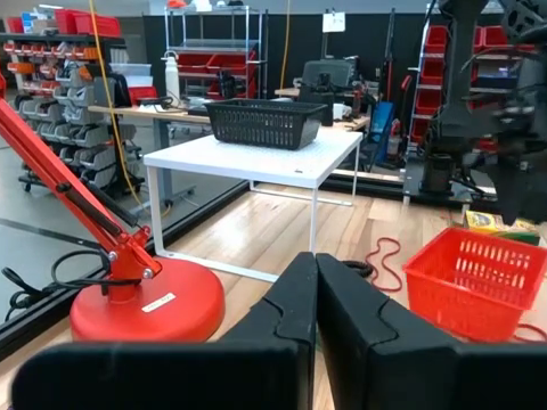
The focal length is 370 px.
Could you tell me how far apart point (x=166, y=238) and point (x=84, y=119) really are? Report lengths in meters.

Best guess: 2.49 m.

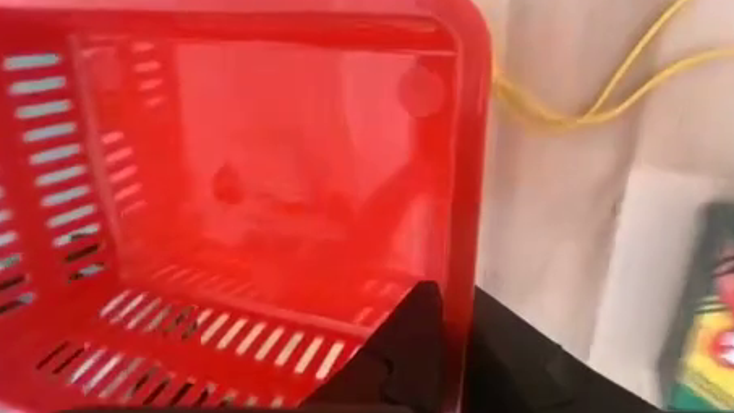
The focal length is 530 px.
Could you tell me how far apart point (x=697, y=86) and point (x=422, y=251) really are? Report lengths in meters.

Best guess: 0.10 m.

